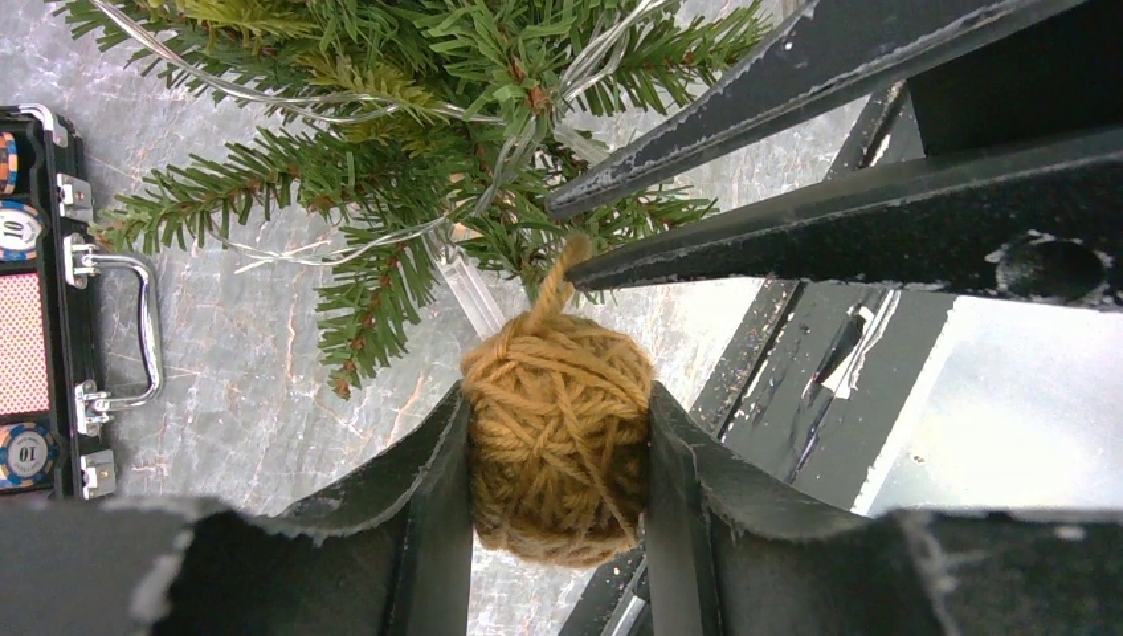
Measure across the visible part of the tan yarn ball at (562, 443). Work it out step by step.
Actual size ≈ 6.2 cm
Edges: (550, 274), (572, 566)
Size in pixels = sqrt((572 - 550)^2 + (566 - 274)^2) = 293 px
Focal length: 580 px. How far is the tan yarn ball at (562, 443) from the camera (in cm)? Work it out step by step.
Depth = focal length * actual size / size in pixels = 580 * 6.2 / 293 = 12.3 cm
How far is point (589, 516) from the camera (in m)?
0.114
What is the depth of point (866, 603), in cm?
3.7
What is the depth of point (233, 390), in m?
0.401
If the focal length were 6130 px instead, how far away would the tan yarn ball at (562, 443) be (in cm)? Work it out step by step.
Depth = focal length * actual size / size in pixels = 6130 * 6.2 / 293 = 129.7 cm
